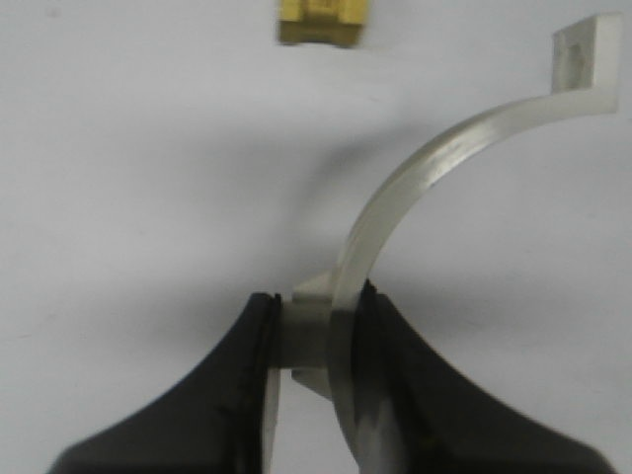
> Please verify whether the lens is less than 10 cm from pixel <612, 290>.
no
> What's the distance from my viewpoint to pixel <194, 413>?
6.9 cm
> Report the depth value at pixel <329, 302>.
12.3 cm
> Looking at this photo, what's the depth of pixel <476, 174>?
21.8 cm
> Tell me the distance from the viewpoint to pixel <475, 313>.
22.1 cm
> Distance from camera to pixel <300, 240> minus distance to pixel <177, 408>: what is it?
13.9 cm
